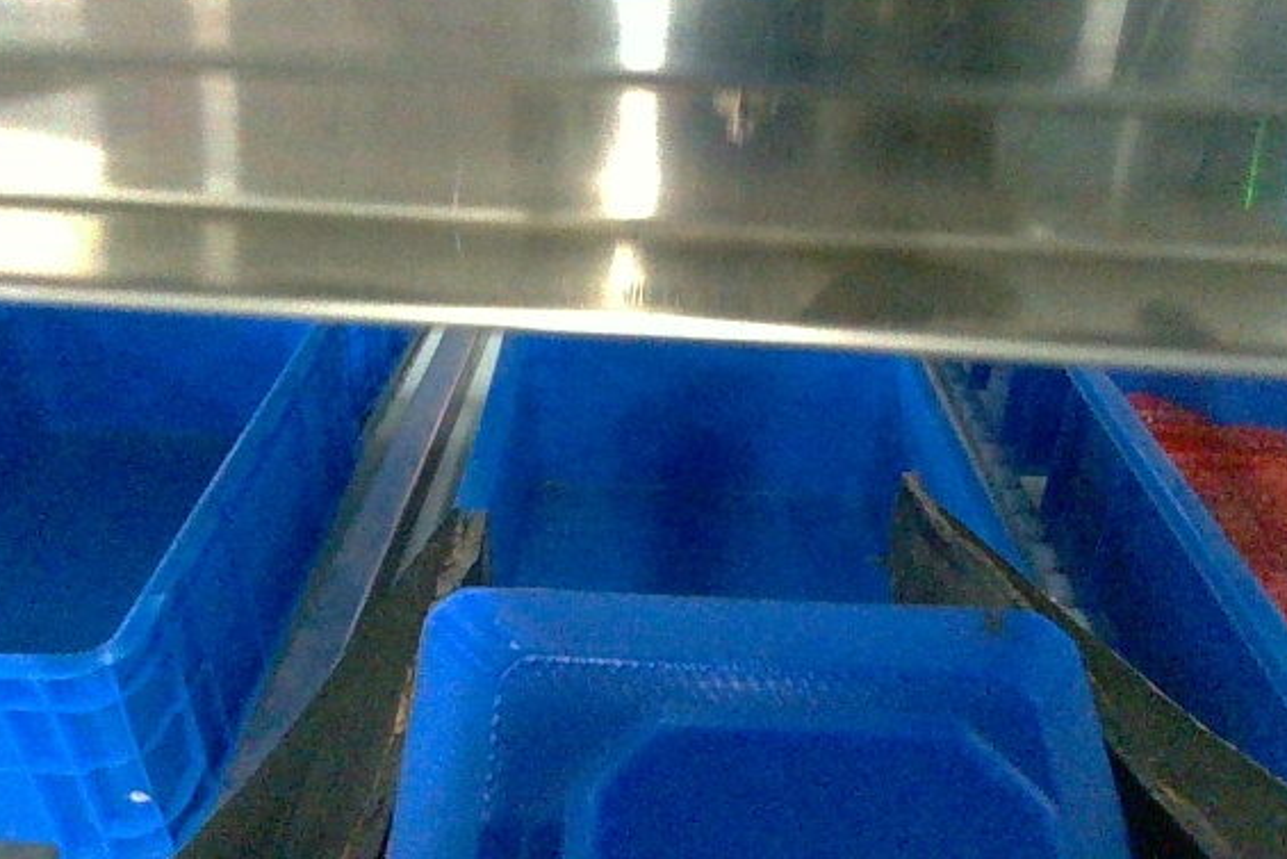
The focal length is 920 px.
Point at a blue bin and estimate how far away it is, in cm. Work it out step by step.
Position in the image: (591, 723)
Endpoints: (413, 724), (1096, 724)
Size in the image = 1096 - 413 = 683 px
Real size ≈ 4.6 cm
Depth = focal length · real size / size in the image = 920 · 4.6 / 683 = 6.2 cm
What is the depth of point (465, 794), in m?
0.065
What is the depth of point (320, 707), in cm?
6.2
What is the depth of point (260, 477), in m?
0.586
